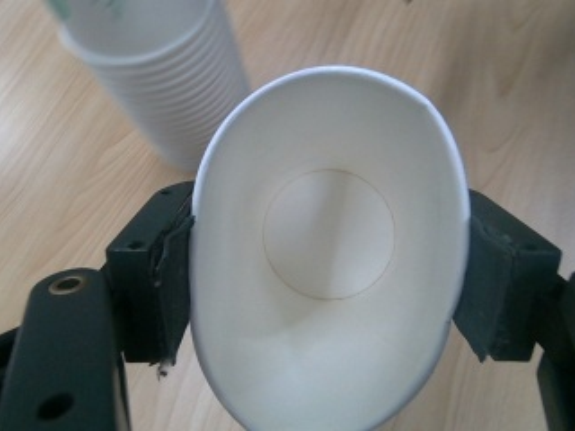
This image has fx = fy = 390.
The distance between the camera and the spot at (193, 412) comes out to 0.20m.
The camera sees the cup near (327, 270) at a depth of 0.13m.
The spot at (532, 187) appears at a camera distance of 0.22m.
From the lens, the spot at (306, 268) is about 0.14m away.
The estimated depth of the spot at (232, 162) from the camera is 0.10m.
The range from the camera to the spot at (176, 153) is 0.23m.
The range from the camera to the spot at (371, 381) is 0.09m.
